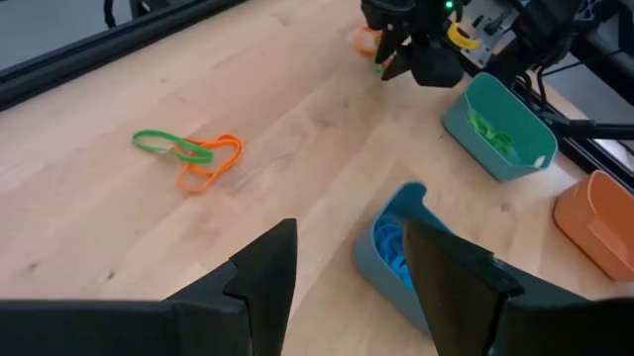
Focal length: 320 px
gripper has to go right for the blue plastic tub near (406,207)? yes
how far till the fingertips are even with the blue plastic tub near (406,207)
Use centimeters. about 22.2 centimeters
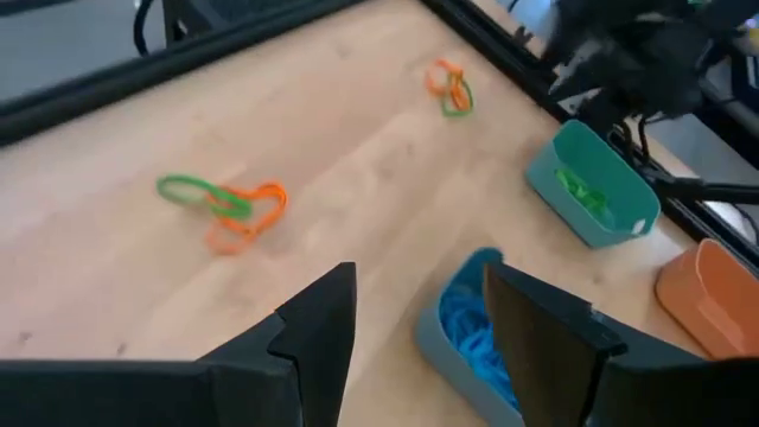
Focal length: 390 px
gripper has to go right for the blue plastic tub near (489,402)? yes
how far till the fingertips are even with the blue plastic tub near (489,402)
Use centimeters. about 12.2 centimeters
